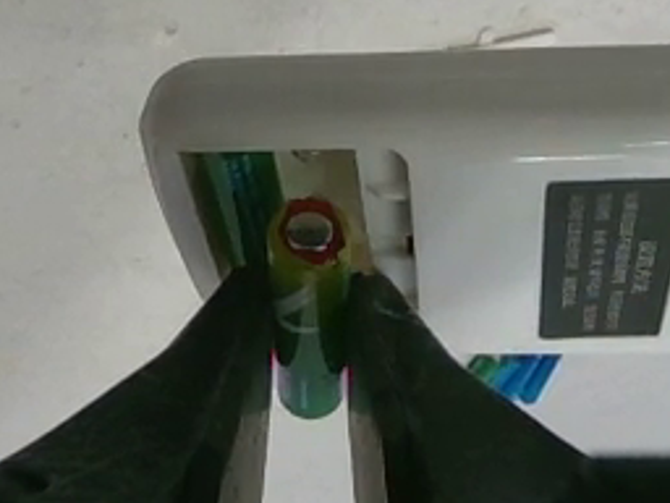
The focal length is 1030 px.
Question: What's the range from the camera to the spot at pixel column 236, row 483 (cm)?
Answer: 9.3 cm

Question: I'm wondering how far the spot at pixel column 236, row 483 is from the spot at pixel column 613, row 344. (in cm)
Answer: 7.2 cm

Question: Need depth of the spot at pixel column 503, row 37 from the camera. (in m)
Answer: 0.314 m

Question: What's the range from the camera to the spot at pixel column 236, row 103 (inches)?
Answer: 4.6 in

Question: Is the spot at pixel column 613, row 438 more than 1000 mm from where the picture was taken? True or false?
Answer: false

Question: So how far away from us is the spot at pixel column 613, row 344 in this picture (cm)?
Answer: 14.6 cm

